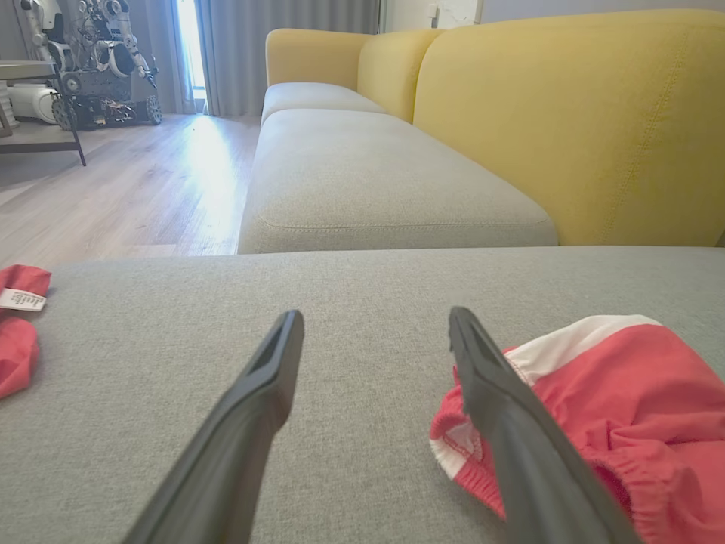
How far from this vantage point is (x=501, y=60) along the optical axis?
36.39 inches

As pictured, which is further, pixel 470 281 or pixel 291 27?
pixel 291 27

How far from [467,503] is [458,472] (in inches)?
0.81

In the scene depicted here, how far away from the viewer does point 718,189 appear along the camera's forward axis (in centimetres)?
60.9

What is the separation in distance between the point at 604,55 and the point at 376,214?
0.486m

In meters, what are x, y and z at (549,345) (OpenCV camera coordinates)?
(0.105, 0.041, 0.202)

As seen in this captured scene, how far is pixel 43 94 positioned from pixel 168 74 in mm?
951

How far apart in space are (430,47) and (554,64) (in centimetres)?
80.1

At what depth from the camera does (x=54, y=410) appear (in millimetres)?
214

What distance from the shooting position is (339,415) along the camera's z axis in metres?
0.215

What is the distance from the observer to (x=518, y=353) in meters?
0.197

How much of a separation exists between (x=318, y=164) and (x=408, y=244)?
11.30 inches

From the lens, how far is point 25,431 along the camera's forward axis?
0.202 metres

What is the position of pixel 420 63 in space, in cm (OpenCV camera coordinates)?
(23.7, -84.8, 151.9)

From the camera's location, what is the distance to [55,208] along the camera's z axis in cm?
140.6

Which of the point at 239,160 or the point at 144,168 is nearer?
the point at 144,168

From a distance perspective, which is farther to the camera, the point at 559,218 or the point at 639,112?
the point at 559,218

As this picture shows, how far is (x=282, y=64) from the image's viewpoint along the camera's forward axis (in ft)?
8.563

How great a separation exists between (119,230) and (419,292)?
1.299 meters

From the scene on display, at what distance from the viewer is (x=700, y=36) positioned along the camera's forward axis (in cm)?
50.8

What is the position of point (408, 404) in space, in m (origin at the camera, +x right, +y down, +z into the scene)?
(0.028, 0.082, 0.223)

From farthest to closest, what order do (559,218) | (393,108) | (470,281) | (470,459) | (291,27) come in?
(291,27)
(393,108)
(559,218)
(470,281)
(470,459)

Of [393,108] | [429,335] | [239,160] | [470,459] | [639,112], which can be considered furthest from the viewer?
[239,160]
